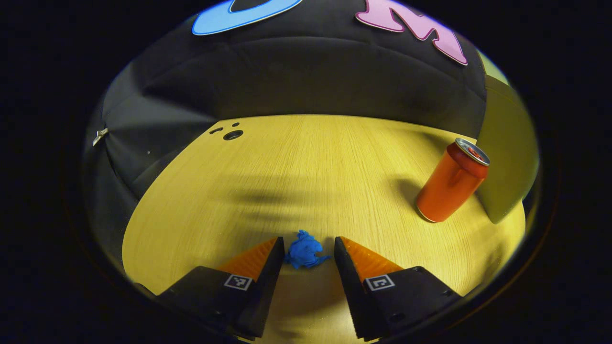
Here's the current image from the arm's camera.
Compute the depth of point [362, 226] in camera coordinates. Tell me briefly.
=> That's 6.3 inches.
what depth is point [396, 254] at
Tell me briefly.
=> The depth is 5.0 inches.
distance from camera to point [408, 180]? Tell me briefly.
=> It's 8.4 inches away.
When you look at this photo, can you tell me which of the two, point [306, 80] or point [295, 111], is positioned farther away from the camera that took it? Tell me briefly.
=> Point [295, 111], by depth.
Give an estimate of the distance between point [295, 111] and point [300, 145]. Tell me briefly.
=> Approximately 6.8 inches.
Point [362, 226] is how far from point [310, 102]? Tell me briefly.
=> 13.9 inches
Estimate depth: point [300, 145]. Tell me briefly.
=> The camera is 11.3 inches from point [300, 145].
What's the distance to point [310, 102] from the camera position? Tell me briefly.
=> The camera is 14.1 inches from point [310, 102].
